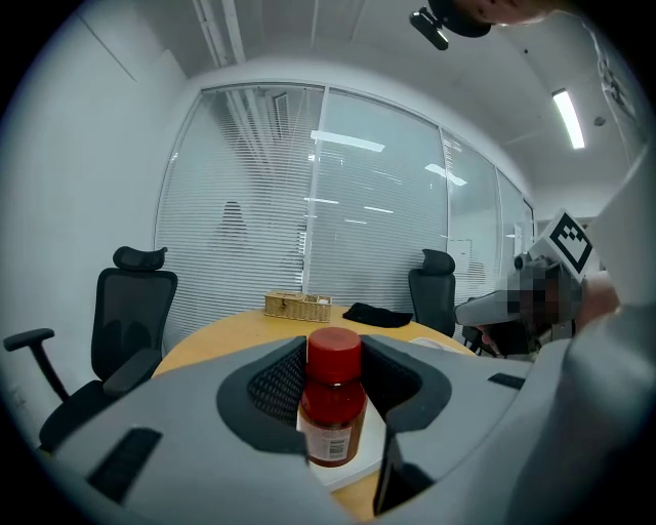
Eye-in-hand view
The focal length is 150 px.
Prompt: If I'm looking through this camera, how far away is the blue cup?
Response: Not in frame.

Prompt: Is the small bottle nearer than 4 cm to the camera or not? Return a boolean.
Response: False

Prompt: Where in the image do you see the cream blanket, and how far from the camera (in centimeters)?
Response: Cream blanket not found.

